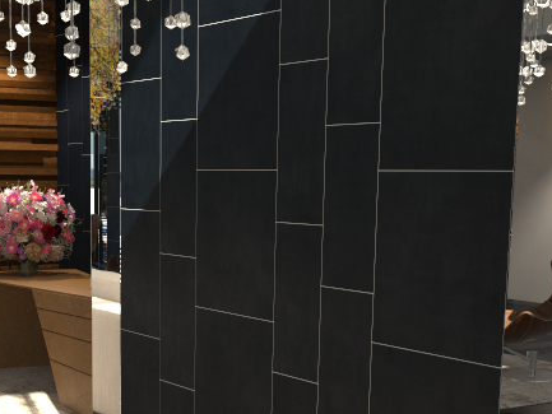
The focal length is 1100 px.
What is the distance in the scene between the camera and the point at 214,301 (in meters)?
4.42

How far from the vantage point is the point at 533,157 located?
123 inches

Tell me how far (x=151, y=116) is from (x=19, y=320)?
3.75 m

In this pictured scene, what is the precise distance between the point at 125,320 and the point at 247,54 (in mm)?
1469

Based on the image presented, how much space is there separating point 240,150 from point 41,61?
15.4ft

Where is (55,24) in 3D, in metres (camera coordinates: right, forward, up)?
(-1.70, 8.61, 1.38)

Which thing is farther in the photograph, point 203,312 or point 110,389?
point 110,389

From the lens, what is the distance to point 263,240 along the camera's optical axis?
13.6 feet

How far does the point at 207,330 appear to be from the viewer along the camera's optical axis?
446 cm

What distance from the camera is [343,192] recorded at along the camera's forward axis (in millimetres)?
3766

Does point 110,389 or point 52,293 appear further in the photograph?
point 52,293

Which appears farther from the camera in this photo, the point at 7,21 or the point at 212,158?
the point at 7,21

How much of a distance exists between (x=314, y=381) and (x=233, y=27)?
138 cm

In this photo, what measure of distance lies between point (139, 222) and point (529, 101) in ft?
7.32

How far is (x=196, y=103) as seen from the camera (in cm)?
452

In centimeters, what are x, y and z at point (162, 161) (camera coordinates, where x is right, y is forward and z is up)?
(-49, 474, 19)

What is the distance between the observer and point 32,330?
814 cm

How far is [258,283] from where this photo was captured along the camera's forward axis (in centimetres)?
417

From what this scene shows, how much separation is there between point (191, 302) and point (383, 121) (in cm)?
134

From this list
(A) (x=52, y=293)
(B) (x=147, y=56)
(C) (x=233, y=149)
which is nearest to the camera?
(C) (x=233, y=149)

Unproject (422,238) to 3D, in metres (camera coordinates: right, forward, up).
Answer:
(0.45, 3.46, -0.10)

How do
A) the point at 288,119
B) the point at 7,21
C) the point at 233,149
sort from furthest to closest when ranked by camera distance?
the point at 7,21
the point at 233,149
the point at 288,119

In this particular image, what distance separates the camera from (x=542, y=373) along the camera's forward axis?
3065 mm
